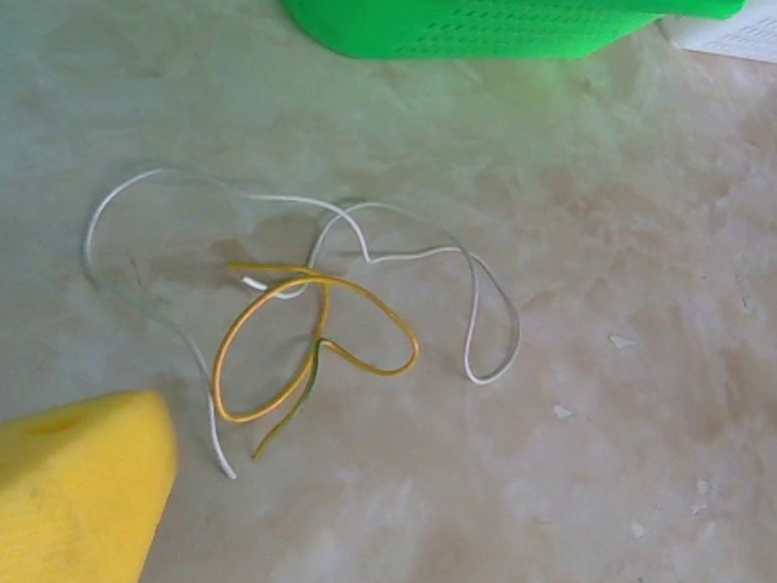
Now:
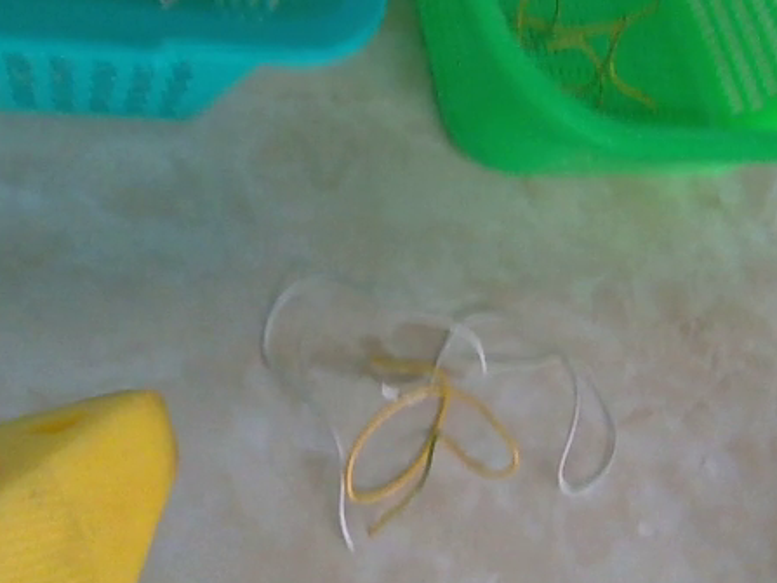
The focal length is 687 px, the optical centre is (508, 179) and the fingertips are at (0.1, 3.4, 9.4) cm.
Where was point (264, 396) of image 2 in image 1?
[94, 319]
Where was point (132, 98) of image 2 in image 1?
out of view
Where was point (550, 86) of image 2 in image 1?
out of view
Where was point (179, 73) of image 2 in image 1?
out of view
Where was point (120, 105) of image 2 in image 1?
out of view
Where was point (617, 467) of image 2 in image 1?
[525, 351]
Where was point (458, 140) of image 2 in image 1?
[301, 20]
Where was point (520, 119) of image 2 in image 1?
out of view
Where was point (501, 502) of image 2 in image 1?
[404, 402]
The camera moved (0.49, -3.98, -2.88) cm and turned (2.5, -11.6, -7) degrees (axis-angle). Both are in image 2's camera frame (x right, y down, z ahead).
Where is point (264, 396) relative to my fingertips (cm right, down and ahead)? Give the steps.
In image 1: (94, 319)
Lens distortion: small
With the camera's turn undone = (94, 319) rotated by (-2.5, 11.6, 7) degrees = (248, 297)
Parallax in y = 297 - 396 = -99 px
Pixels from centre = 297 - 179 = 118 px
Depth = (focal length * move down - pixels from centre * move ahead) / parallax = (687 * (-3.98) - 118 * (-2.88)) / (-99) = (-2734.26 - (-339.84)) / (-99) = -2394.42 / (-99) = 24.2 cm
Right of the camera = (x - centre x) * depth / focal length = (264 - 508) * 24.2 / 687 = -8.6 cm
Down from the camera = (y - centre y) * depth / focal length = (396 - 179) * 24.2 / 687 = 7.6 cm
Offset = (right, down, depth) - fingertips = (-8.6, 7.6, 24.2) - (0.1, 3.4, 9.4) = (-8.7, 4.2, 14.8) cm
Is that point where the fingertips would close? no
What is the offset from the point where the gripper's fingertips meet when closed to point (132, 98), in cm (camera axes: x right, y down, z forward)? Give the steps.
In image 1: out of view, so can't triangulate
Estimated depth ~ 22.8 cm
Right of the camera = (x - centre x) * depth / focal length = (132 - 508) * 22.8 / 687 = -12.5 cm
Down from the camera = (y - centre y) * depth / focal length = (98 - 179) * 22.8 / 687 = -2.7 cm
Offset = (right, down, depth) - fingertips = (-12.5, -2.7, 22.8) - (0.1, 3.4, 9.4) = (-12.6, -6.1, 13.4) cm
Is that point where the fingertips would close? no
